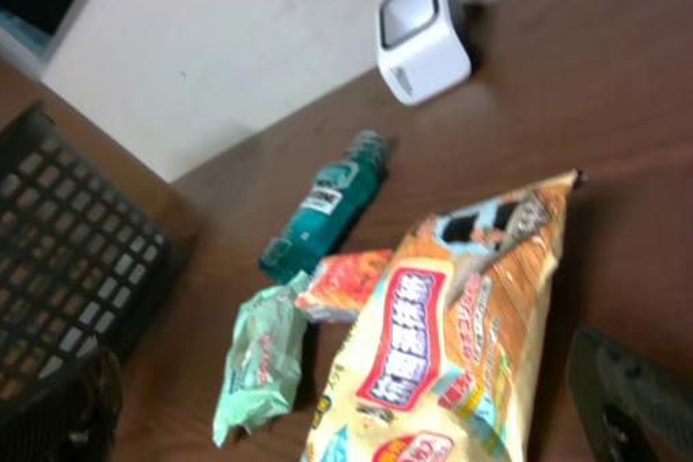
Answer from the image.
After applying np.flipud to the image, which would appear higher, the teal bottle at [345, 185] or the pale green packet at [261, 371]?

the pale green packet

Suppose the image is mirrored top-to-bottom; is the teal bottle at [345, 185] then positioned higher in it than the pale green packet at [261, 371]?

no

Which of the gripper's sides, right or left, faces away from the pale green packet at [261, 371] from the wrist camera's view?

right

